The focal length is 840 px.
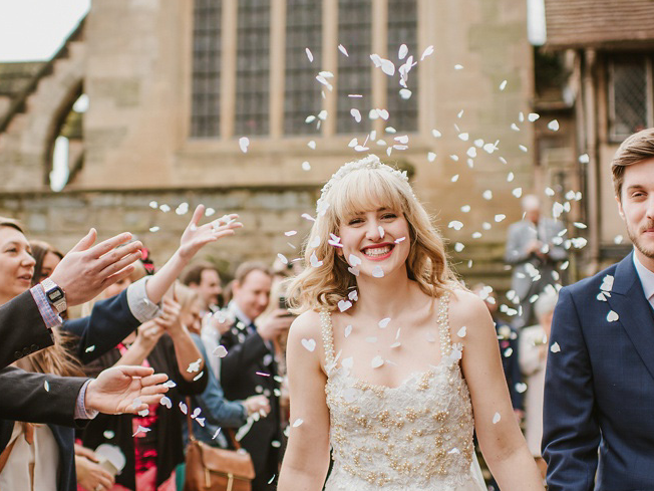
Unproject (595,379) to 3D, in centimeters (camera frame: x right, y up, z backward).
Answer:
(96, -48, -299)

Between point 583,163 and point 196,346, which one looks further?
point 583,163

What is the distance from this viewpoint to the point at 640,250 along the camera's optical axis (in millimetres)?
3033

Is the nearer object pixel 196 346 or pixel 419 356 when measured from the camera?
pixel 419 356

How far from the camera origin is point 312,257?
3398 mm

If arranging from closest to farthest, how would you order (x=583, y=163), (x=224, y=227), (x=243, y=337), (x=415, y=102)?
1. (x=224, y=227)
2. (x=243, y=337)
3. (x=583, y=163)
4. (x=415, y=102)

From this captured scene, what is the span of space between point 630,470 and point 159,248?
33.9ft

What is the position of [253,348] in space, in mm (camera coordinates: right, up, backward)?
(-525, -735, -5947)

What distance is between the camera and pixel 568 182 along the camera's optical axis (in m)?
14.3

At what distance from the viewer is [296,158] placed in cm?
1663

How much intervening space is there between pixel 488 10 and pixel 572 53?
193cm

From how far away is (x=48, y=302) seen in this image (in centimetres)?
270

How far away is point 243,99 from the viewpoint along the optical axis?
17140 mm

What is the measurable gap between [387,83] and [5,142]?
7943mm

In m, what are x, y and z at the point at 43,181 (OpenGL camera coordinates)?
(-5.86, 1.33, -17.35)

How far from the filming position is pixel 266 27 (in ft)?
55.8

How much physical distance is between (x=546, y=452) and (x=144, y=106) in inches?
597

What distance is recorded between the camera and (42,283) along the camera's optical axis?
2.73 m

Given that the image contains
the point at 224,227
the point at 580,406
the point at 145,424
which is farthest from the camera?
the point at 145,424

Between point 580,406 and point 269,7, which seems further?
point 269,7

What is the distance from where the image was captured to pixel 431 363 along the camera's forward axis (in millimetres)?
3098

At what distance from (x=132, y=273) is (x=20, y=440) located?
169 cm

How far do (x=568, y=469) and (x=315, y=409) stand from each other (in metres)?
0.94
